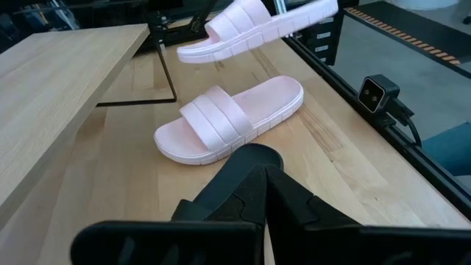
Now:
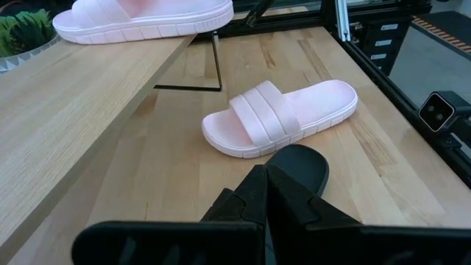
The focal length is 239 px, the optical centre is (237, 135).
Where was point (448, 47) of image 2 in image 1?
[383, 33]
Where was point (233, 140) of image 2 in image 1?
[188, 149]
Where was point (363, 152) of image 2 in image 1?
[315, 141]
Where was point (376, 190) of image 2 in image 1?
[329, 175]
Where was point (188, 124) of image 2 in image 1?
[142, 139]
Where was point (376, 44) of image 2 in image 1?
[318, 37]
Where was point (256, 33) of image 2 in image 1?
[202, 37]
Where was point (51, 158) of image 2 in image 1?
out of view
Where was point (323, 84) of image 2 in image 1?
[270, 81]
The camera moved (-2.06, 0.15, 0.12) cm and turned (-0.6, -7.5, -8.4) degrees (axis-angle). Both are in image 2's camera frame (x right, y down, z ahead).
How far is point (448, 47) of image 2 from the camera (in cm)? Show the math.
Same point in image 1: (383, 33)
Lens distortion: small
Corrected for the turn = (383, 33) rotated by (0.6, 7.5, 8.4) degrees = (446, 47)
Disparity in x = 446 - 448 = -2 px, too small to triangulate
Depth: about 196.7 cm
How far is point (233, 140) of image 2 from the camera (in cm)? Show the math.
Same point in image 1: (188, 149)
Lens distortion: small
Corrected for the turn = (188, 149) rotated by (0.6, 7.5, 8.4) degrees = (219, 141)
Disparity in x = 219 - 233 = -14 px
Pixels from centre = 219 - 237 = -18 px
Depth = (focal length * move right - pixels from centre * move ahead) / disparity = (239 * (-2.06) - (-18) * 0.12) / (-14) = (-492.34 - (-2.16)) / (-14) = -490.18 / (-14) = 35.0 cm
